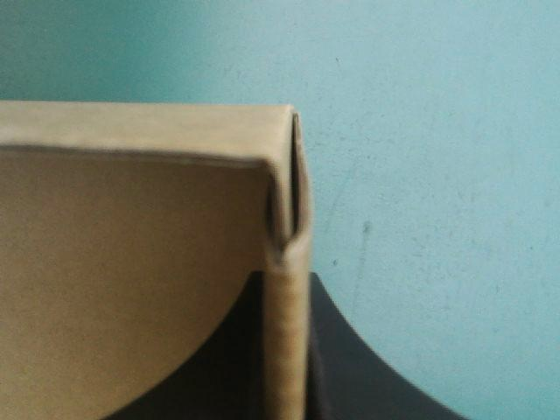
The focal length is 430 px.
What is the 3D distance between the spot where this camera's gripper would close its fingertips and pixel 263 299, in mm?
23

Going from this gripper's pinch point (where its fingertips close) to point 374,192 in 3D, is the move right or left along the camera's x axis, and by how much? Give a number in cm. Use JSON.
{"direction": "right", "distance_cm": 7.6}

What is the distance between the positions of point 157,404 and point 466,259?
331mm

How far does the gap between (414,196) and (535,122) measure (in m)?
0.121

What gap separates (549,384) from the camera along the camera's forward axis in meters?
0.334

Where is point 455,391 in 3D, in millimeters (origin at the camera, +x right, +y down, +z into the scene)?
(134, 154, 332)

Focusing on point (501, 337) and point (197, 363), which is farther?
point (501, 337)

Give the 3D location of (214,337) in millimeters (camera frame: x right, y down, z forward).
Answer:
(-12, 29, 85)

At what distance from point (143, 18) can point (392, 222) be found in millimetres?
269

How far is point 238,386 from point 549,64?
410 mm

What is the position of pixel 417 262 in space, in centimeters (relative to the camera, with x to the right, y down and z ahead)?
(11.1, 5.8, 34.6)

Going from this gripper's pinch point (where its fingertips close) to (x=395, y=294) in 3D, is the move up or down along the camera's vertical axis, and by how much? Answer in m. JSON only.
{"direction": "down", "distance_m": 0.050}

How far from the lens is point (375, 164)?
35.6 cm

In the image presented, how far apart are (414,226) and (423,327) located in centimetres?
7.9

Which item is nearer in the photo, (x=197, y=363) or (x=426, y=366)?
(x=197, y=363)

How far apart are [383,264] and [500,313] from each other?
0.321ft

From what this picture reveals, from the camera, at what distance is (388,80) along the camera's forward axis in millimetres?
367

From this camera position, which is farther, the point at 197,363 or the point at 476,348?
the point at 476,348

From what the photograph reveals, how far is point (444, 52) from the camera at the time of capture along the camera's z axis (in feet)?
1.219

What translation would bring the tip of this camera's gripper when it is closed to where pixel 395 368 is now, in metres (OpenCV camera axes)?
(0.088, 0.105, 0.212)

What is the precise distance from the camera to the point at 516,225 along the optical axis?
1.153 feet

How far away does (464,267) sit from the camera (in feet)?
1.134

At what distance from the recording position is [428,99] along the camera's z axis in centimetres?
36.5

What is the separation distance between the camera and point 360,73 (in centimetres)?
36.7

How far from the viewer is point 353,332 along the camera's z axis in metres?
0.089
